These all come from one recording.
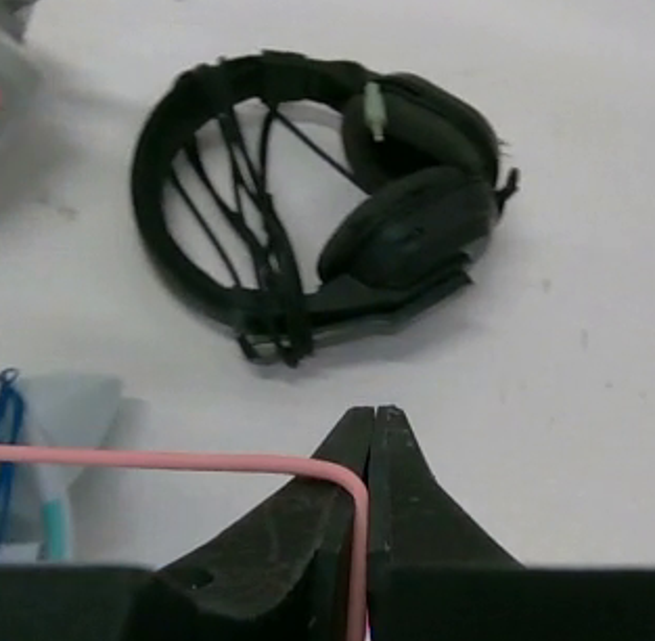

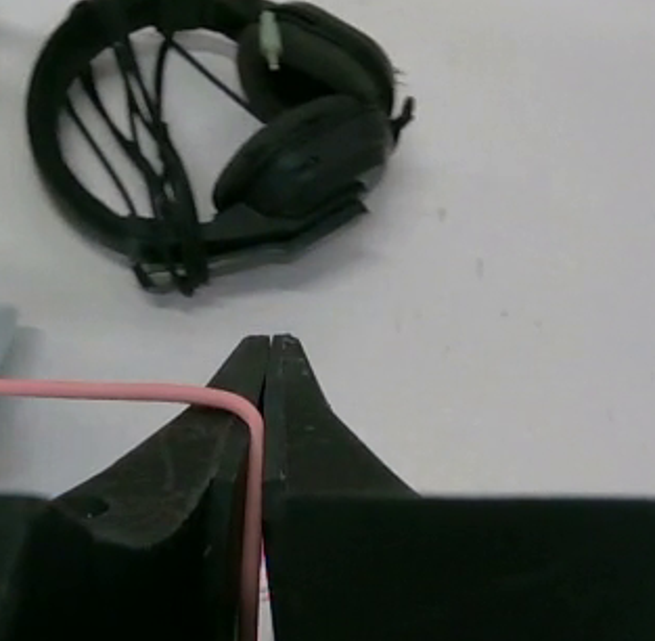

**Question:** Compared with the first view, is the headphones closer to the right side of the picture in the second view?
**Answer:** no

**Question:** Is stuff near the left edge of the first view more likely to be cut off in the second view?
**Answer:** yes

